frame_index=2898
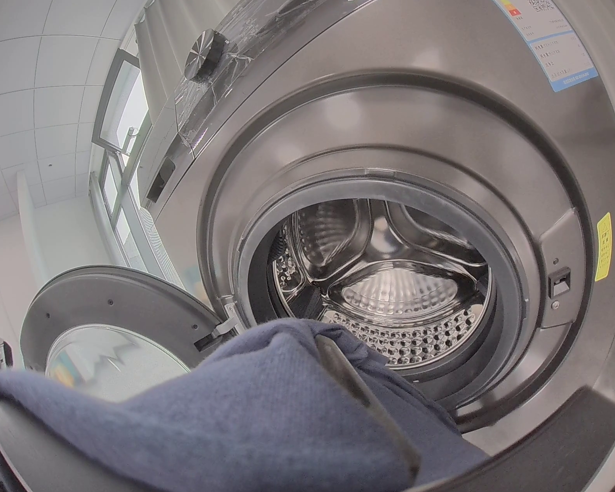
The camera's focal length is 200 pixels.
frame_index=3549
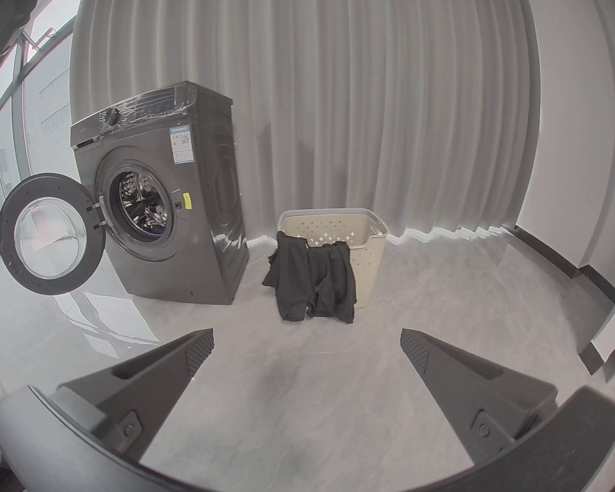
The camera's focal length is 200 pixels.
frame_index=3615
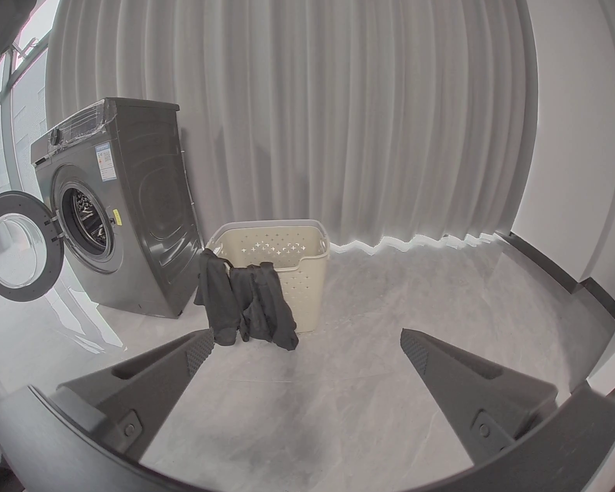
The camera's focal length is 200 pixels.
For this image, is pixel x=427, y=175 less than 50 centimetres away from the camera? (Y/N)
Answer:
N
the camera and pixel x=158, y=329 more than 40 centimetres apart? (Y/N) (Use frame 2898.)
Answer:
N
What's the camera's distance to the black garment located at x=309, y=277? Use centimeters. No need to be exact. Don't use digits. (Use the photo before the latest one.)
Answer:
sixty-five centimetres
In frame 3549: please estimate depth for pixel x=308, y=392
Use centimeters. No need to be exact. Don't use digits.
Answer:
fifty-four centimetres
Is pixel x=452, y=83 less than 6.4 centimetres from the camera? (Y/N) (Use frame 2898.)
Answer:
N
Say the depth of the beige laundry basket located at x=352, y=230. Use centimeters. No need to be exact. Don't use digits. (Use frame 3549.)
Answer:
eighty-eight centimetres
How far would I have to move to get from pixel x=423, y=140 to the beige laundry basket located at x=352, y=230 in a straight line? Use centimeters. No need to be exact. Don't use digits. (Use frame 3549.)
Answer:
seventy-four centimetres
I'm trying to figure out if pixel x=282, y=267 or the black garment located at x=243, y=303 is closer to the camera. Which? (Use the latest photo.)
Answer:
the black garment located at x=243, y=303
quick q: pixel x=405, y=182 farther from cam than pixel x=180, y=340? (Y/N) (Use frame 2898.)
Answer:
N
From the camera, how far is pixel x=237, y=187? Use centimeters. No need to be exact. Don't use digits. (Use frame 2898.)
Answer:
twenty centimetres
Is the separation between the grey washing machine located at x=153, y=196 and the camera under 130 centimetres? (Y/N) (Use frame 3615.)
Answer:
Y
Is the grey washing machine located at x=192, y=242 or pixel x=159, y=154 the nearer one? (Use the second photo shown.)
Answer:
pixel x=159, y=154
